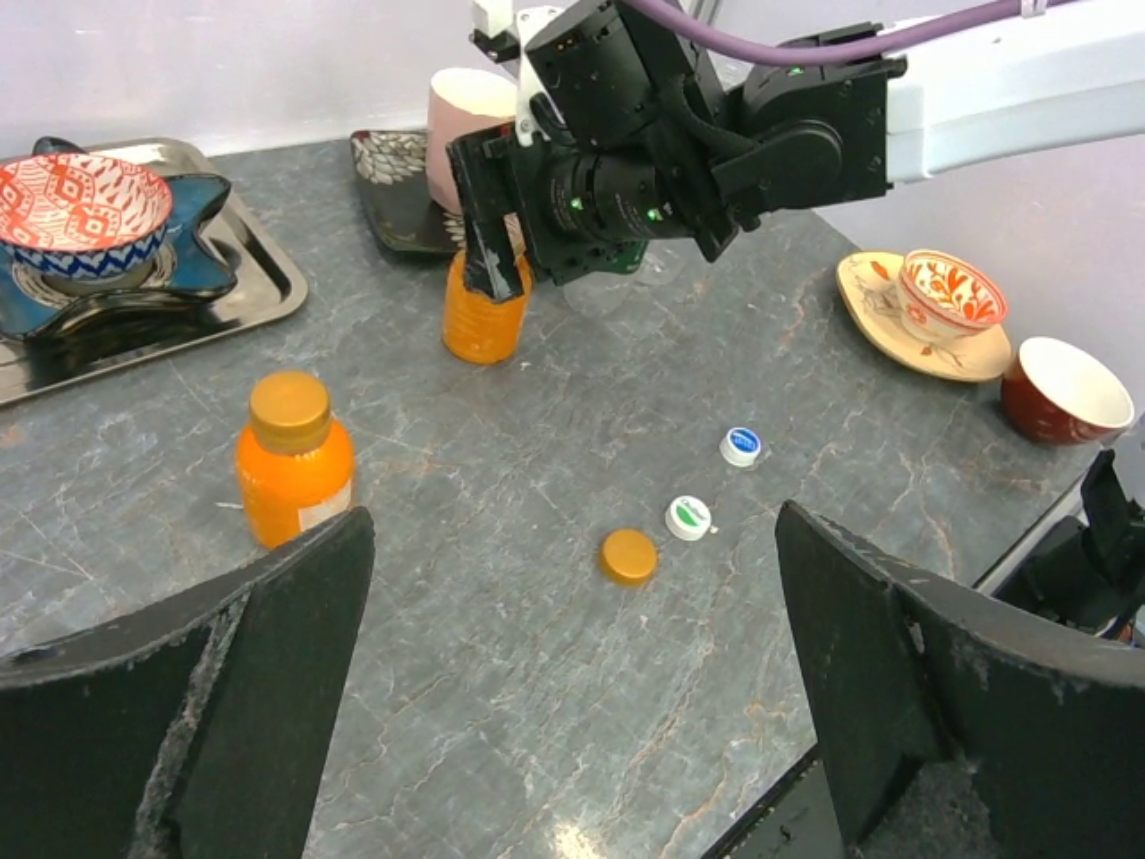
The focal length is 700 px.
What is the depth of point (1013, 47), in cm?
28.2
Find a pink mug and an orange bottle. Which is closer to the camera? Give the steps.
Pink mug: pixel (471, 99), depth ≈ 60.1 cm
Orange bottle: pixel (483, 330), depth ≈ 54.0 cm
Comparison: 54.0 < 60.1
Closer to the camera: orange bottle
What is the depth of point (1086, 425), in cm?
63.3
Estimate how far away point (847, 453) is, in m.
0.615
